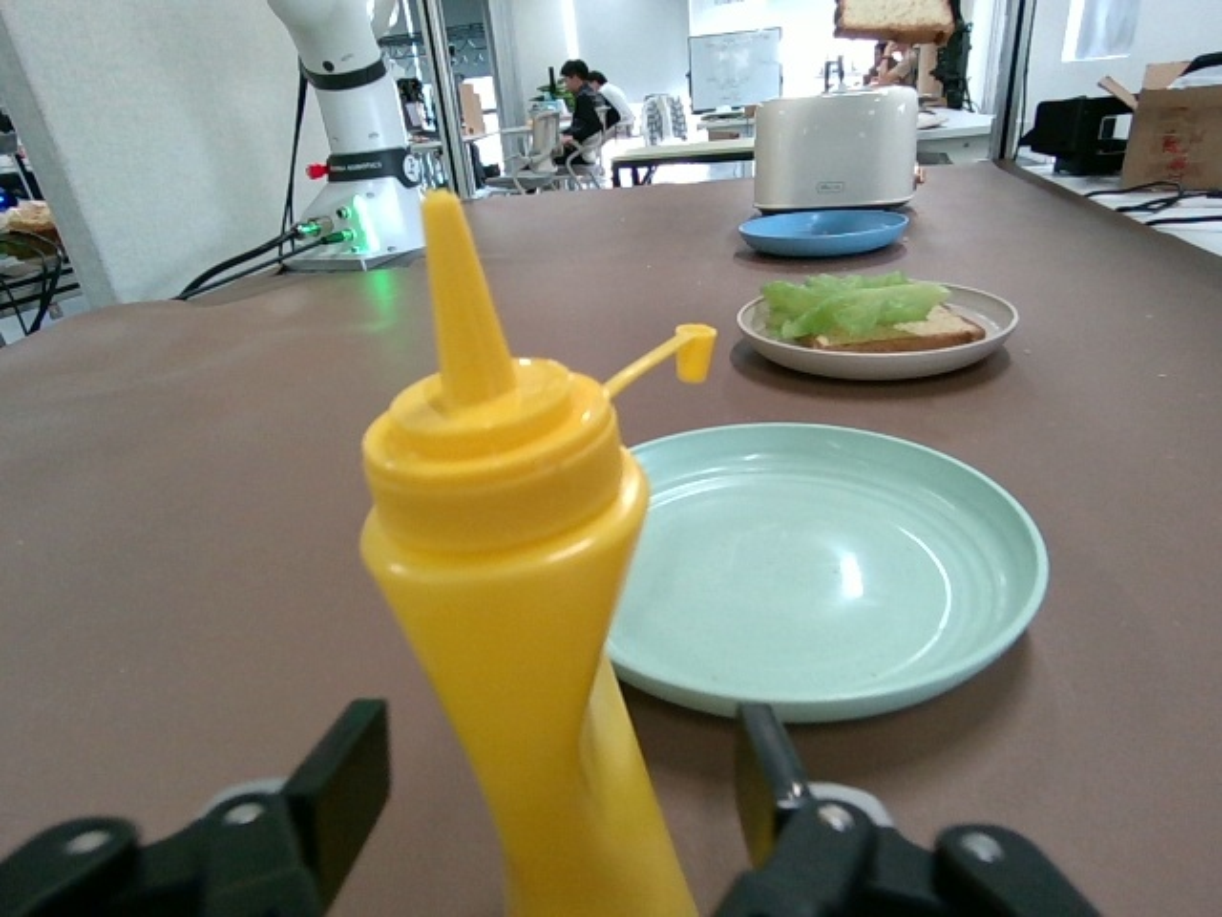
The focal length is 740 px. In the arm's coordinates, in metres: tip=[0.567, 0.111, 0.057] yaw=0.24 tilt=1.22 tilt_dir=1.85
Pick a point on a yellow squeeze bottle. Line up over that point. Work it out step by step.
Yellow squeeze bottle: at (506, 486)
Where the gripper would land: (601, 907)
Error right in the picture ≈ 0.005 m (measured parallel to the ground, though from here the point appears left of the landing spot)
Error up in the picture ≈ -0.039 m (measured parallel to the ground, though from here the point appears above the landing spot)
Picture right, in the arm's axes = (cos(yaw), sin(yaw)) = (cos(0.24), sin(0.24)) = (0.971, 0.238)
Picture up, in the arm's axes = (-sin(yaw), cos(yaw)) = (-0.238, 0.971)
Move = error right × picture right + error up × picture up = 0.005 × (0.971, 0.238) + (-0.039) × (-0.238, 0.971) = (0.014, -0.037) m
New position = tip + move = (0.567, 0.111) + (0.014, -0.037) = (0.581, 0.074) m
Distance to move = √(0.014² + (-0.037)²) = 0.040 m
Lined up to begin with (within 0.02 m)? 0.040 ≥ 0.02, so no
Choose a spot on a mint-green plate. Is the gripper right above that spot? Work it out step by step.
Mint-green plate: at (825, 574)
Where the gripper would land: (601, 907)
Error right in the picture ≈ 0.092 m
Error up in the picture ≈ 0.128 m
Picture right, in the arm's axes = (cos(yaw), sin(yaw)) = (cos(0.24), sin(0.24)) = (0.971, 0.238)
Picture up, in the arm's axes = (-sin(yaw), cos(yaw)) = (-0.238, 0.971)
Move = error right × picture right + error up × picture up = 0.092 × (0.971, 0.238) + 0.128 × (-0.238, 0.971) = (0.059, 0.146) m
New position = tip + move = (0.567, 0.111) + (0.059, 0.146) = (0.626, 0.257) m
Distance to move = √(0.059² + 0.146²) = 0.157 m
Lined up (within 0.02 m)? 0.157 ≥ 0.02, so no
